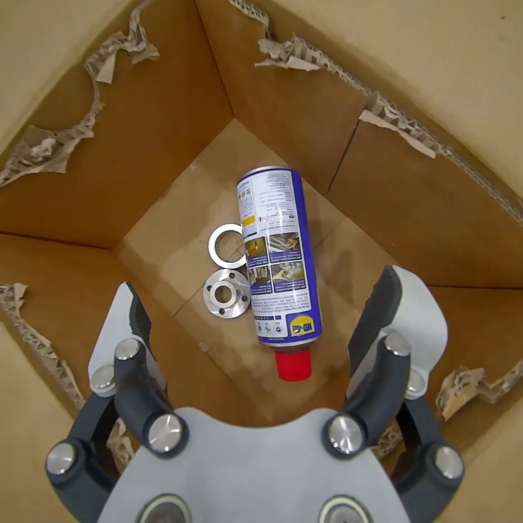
the blue spray can major axis length:
0.189 meters
the blue spray can - width:
0.059 meters
the round flange at (226, 294)–the blue spray can at (277, 258) distance:
0.103 meters
the round flange depth:
0.281 meters
